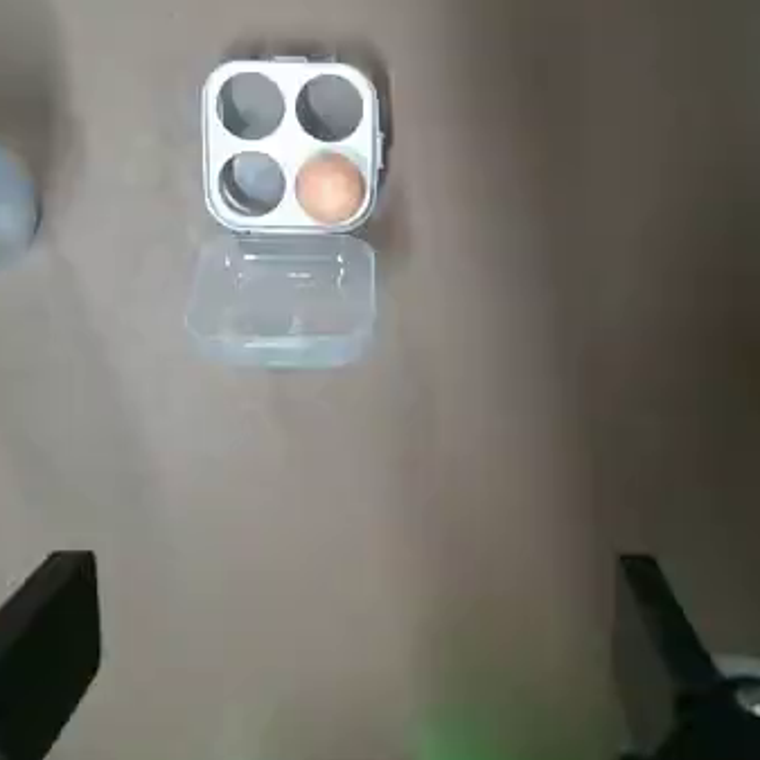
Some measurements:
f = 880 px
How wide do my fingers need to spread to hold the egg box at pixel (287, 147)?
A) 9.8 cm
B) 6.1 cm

A

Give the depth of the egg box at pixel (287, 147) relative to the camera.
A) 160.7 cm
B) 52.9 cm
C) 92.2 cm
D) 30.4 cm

B

